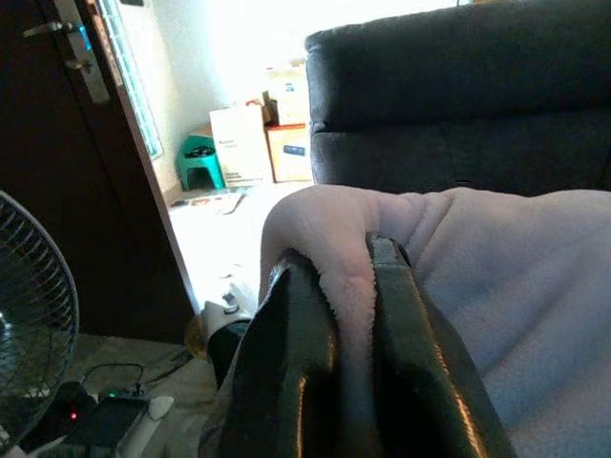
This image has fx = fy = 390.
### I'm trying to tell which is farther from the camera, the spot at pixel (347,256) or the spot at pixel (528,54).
the spot at pixel (528,54)

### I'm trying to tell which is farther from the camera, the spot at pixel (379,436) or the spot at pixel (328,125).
the spot at pixel (328,125)

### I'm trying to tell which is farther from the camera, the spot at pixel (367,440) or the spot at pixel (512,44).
the spot at pixel (512,44)

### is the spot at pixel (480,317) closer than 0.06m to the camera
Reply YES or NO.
NO

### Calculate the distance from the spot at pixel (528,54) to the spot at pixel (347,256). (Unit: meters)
0.792m

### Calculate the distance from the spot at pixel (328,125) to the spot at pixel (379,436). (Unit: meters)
0.799m

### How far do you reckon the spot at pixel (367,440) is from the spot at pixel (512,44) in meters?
0.813m

